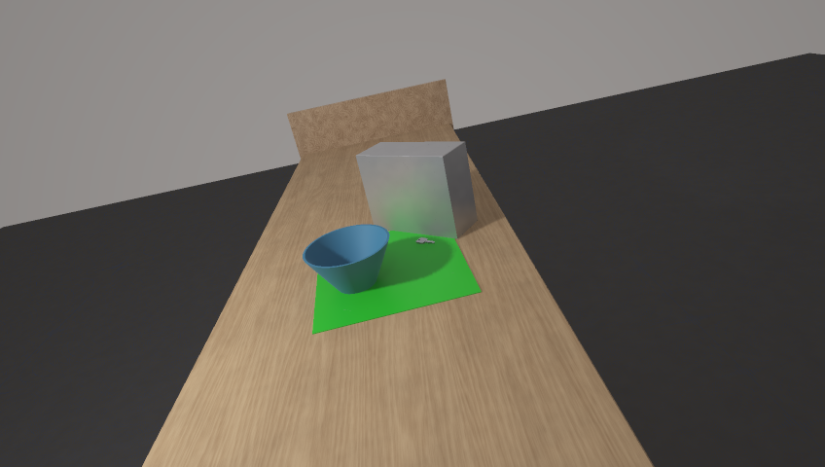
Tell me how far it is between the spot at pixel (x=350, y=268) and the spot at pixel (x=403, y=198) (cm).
24.0
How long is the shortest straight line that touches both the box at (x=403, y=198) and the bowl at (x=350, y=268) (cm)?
11.0
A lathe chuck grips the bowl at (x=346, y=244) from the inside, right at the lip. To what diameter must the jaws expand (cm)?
13.9
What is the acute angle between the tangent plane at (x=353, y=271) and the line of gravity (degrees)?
27
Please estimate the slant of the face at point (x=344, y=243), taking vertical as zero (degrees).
27
